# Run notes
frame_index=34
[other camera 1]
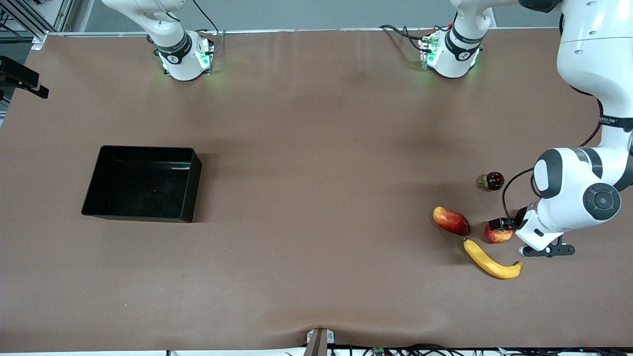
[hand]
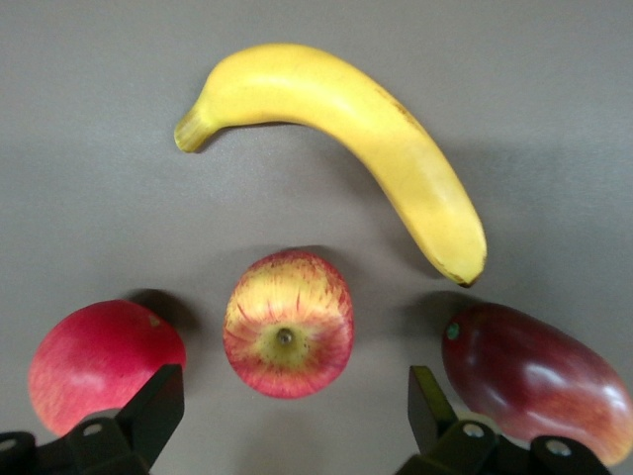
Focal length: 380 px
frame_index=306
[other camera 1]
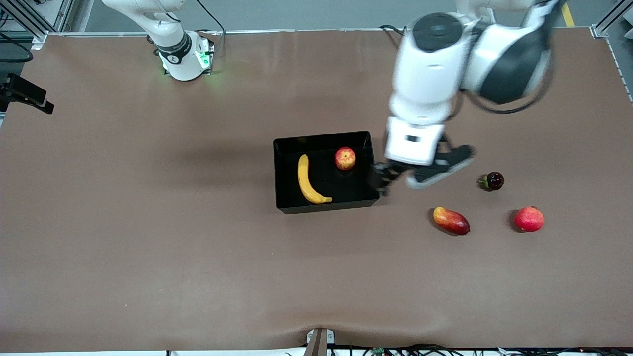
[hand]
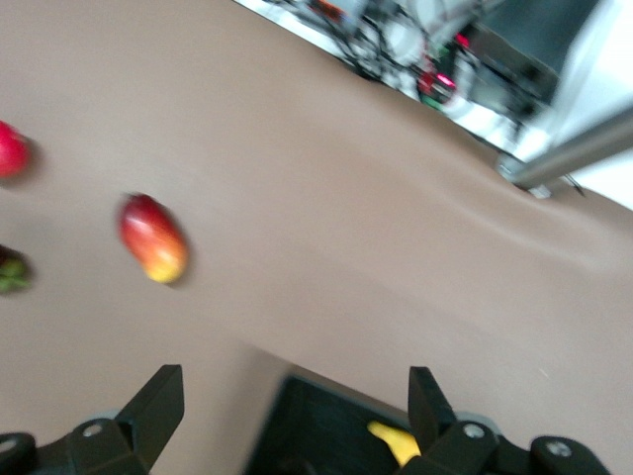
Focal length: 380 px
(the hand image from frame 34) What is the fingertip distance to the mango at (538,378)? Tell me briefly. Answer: Close to 4.9 inches.
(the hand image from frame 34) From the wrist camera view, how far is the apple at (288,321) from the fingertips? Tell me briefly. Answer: Looks like 1.2 inches.
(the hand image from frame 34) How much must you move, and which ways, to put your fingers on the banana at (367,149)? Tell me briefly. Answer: 1.3 inches right, 4.2 inches up and 1.5 inches forward, relative to the hand.
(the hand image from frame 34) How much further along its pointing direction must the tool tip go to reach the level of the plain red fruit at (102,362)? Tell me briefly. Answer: About 1.1 inches, forward only.
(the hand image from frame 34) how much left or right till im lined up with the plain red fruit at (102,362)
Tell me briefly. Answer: For the plain red fruit at (102,362): 3.9 inches left.
